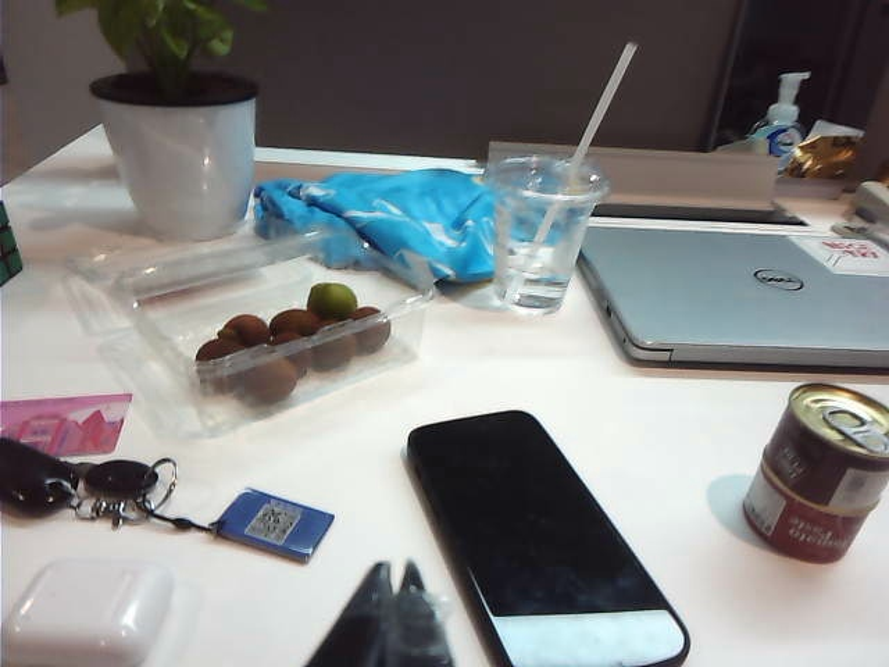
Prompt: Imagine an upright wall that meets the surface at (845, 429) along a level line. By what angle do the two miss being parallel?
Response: About 87°.

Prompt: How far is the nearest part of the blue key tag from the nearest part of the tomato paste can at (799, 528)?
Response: About 21.0 centimetres.

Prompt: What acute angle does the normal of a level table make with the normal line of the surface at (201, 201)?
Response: About 83°.

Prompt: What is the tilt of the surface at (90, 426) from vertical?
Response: About 90°.

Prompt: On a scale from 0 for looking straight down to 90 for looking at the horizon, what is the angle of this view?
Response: About 59°.

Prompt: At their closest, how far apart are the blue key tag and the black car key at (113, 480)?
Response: About 4.1 centimetres.

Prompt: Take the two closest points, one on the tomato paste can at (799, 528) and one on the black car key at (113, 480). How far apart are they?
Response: About 29.9 centimetres.

